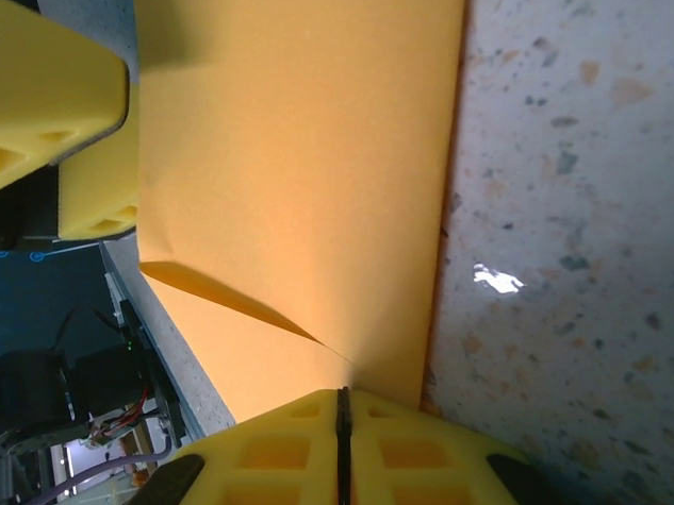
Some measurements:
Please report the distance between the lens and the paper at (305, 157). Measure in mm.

It's 82 millimetres away.

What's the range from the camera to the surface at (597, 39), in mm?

Somewhere near 41 millimetres.

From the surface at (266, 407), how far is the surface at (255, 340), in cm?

Straight line: 2.5 centimetres.

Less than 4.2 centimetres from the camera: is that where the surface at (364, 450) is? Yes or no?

No

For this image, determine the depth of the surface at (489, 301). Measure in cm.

The surface at (489, 301) sits about 6.1 centimetres away.

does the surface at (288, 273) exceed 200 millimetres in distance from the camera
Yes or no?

No

